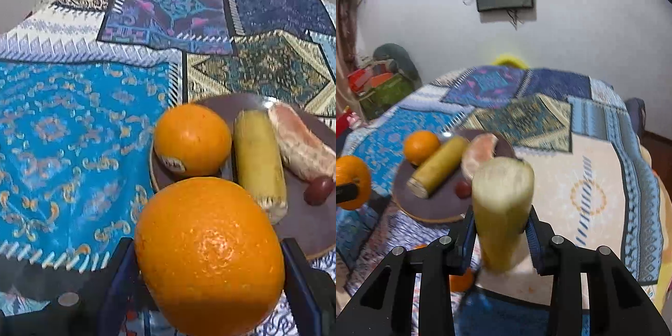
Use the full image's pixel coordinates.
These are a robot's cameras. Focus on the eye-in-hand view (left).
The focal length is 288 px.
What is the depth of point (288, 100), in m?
0.346
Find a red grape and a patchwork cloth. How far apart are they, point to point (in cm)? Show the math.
Red grape: pixel (318, 190), depth ≈ 22.8 cm
Patchwork cloth: pixel (45, 131), depth ≈ 22.9 cm
Difference in the image plane ≈ 24.7 cm
Depth difference = 22.9 − 22.8 = 0.1 cm
Distance = √(difference in the image plane² + depth difference²) = √(24.7² + 0.1²) = 24.7 cm
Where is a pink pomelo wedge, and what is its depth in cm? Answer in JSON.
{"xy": [305, 149], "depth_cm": 24.5}
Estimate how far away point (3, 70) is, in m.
0.277
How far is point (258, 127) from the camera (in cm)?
24.2
